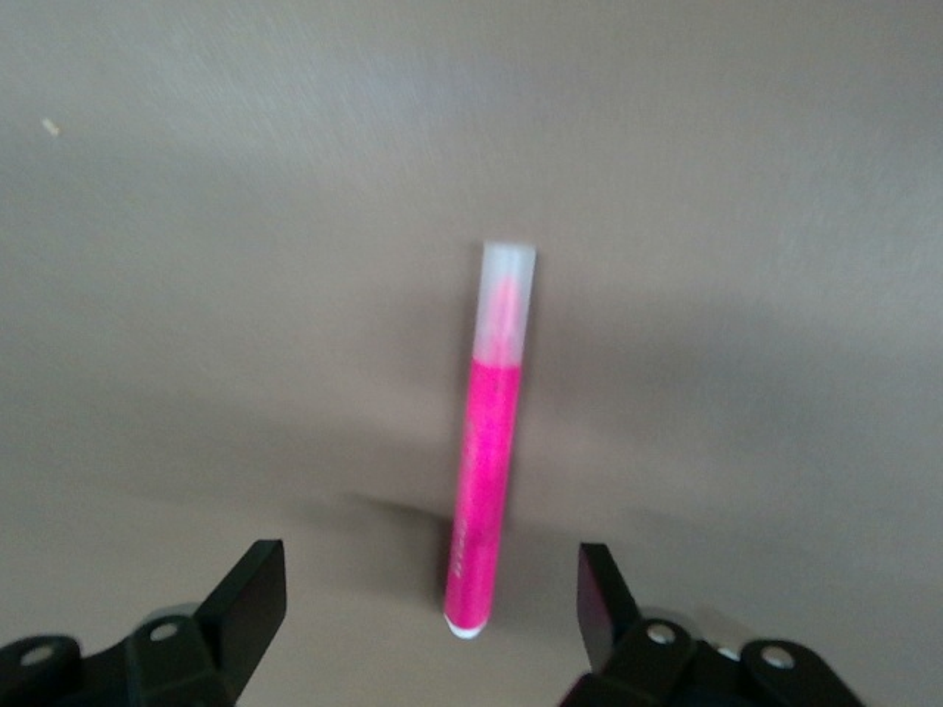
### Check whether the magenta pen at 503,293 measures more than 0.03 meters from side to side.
nope

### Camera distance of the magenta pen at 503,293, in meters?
0.17 meters

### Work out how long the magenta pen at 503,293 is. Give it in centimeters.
13 centimeters

